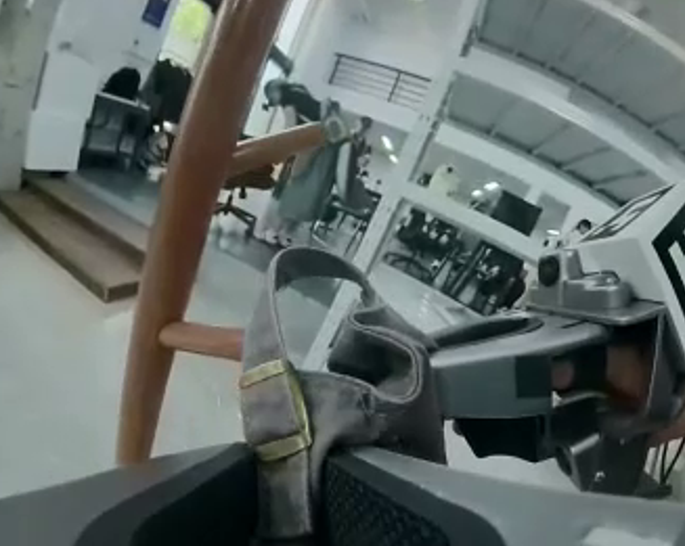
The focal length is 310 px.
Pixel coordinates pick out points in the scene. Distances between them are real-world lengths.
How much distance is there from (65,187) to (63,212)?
50.2 cm

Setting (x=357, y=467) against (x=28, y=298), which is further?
(x=28, y=298)

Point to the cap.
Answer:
(279, 436)

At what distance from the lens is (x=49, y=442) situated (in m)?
0.636

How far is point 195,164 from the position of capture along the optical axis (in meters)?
0.151

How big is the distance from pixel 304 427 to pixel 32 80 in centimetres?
329.5

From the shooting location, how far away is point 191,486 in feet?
0.217

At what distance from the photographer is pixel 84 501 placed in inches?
1.79

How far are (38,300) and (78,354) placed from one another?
457 millimetres

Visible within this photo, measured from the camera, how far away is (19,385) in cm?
72.0

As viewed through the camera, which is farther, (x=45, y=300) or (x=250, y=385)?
(x=45, y=300)

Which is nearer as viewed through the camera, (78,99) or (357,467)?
(357,467)

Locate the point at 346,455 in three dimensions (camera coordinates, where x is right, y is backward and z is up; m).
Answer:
(0.003, -0.097, -0.061)

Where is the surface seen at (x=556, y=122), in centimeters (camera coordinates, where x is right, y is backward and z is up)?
(70.8, -91.3, 48.5)

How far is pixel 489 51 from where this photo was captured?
1.347 meters

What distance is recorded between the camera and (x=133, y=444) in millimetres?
198

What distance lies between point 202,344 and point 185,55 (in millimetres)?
4744

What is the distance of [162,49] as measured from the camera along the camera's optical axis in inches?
116.34
